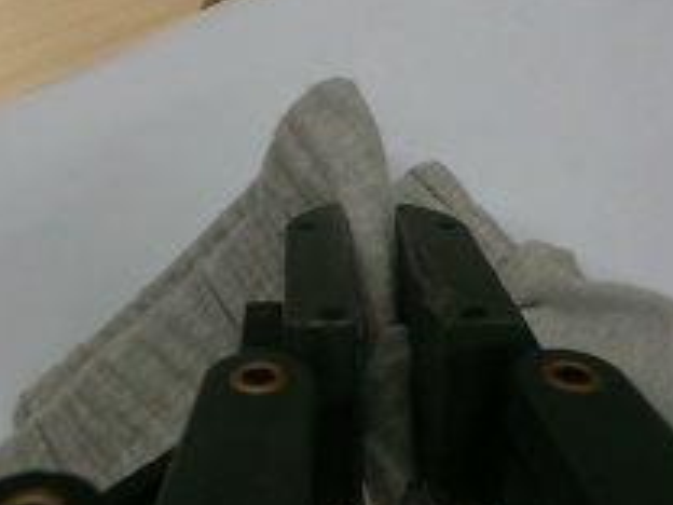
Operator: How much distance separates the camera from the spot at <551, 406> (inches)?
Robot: 2.7 inches.
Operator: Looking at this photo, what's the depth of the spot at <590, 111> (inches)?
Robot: 10.8 inches.
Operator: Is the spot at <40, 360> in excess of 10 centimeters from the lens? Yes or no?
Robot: Yes.
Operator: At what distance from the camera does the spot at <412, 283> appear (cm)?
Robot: 9.5 centimeters.
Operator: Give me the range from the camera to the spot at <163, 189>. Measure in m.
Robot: 0.234 meters.
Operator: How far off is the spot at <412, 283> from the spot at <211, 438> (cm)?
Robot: 4.0 centimeters.
